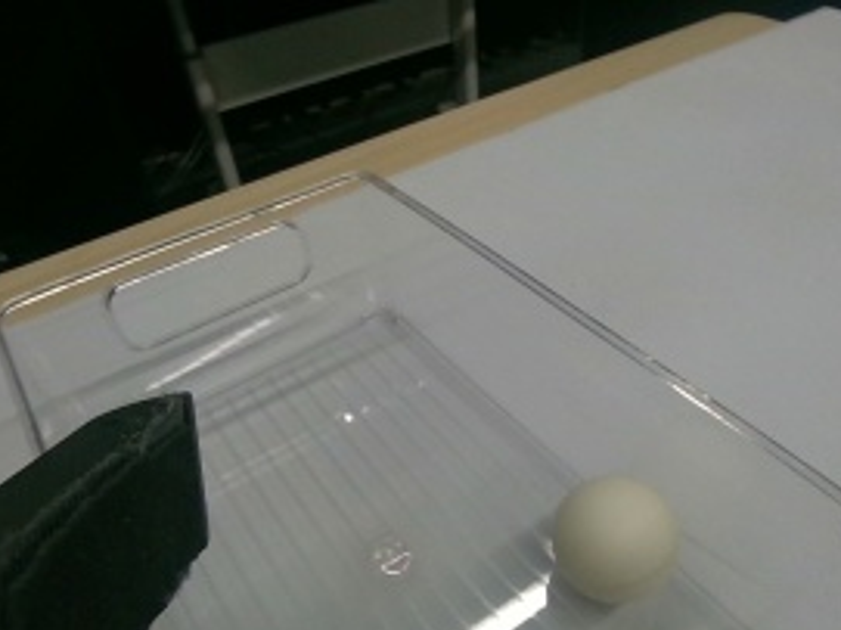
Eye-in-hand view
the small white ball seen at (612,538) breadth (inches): 1.6
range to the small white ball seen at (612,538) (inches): 8.2
